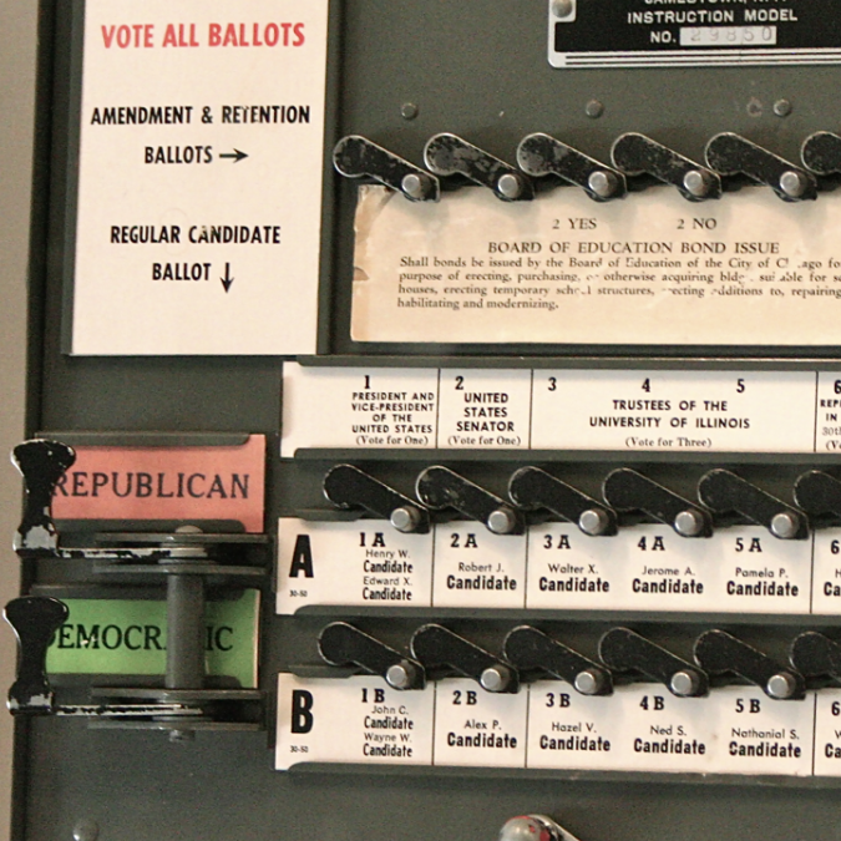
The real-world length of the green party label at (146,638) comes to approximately 58 mm.
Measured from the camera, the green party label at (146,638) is 638 mm away.
